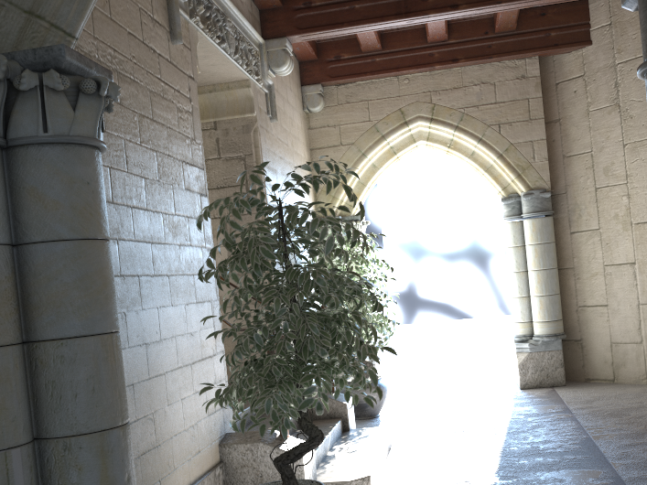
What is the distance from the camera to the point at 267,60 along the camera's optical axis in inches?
237

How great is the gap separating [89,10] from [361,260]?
4489 mm

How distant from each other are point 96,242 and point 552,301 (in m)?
5.82

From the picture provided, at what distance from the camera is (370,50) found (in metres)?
7.38

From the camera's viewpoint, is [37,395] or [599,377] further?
[599,377]

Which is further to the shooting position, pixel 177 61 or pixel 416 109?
pixel 416 109

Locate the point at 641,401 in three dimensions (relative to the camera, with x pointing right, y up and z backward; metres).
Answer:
(2.40, -1.20, -6.03)

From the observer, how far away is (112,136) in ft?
10.3

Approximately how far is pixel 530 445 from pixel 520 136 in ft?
10.7

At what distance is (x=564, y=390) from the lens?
6918 millimetres

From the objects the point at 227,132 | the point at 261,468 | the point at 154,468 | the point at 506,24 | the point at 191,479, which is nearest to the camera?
the point at 154,468

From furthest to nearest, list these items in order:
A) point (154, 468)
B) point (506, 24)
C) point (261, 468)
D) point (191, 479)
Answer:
point (506, 24) > point (261, 468) > point (191, 479) > point (154, 468)

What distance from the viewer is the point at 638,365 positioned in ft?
22.4

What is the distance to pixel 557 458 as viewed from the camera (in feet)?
14.8

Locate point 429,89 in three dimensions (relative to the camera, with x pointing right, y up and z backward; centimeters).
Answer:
(96, 138, -745)

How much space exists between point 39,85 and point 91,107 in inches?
4.9

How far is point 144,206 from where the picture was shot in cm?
337

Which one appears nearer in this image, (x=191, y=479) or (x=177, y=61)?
(x=191, y=479)

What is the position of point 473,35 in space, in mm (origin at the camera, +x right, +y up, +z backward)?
(1319, 1814, -7264)

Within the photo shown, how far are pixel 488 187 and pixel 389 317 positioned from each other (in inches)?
133

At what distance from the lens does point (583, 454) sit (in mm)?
4565

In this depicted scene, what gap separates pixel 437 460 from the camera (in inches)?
188

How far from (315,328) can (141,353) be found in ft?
2.38
